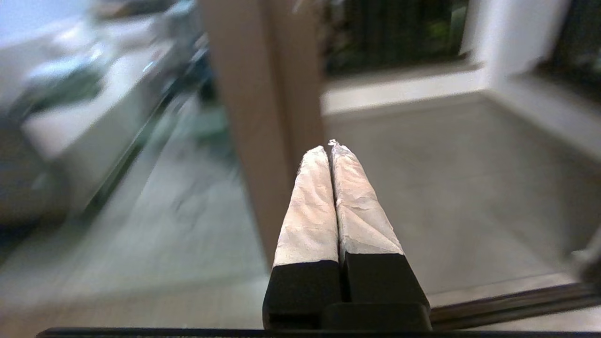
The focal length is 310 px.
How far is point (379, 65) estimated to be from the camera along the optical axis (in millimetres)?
2328

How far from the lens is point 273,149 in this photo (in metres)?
0.506

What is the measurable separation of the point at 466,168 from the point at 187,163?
168.1 centimetres

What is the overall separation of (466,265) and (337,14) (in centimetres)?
174.3

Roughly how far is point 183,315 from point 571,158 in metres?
2.121

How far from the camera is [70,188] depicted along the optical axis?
152.9 centimetres

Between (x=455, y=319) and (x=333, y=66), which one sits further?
(x=333, y=66)

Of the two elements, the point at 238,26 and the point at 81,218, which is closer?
the point at 238,26

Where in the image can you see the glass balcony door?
(263, 118)

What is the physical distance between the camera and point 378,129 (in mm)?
2144

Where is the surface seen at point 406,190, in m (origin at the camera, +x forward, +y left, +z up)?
(1.633, -0.567, -0.092)

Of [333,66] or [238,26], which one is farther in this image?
[333,66]

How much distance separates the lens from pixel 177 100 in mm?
2254

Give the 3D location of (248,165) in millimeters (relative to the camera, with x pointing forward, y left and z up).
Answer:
(520, 90, 15)

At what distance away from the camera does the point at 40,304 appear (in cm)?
132.2

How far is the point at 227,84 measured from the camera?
16.95 inches

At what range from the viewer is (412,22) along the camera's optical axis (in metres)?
2.147

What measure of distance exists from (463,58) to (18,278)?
3.066 meters
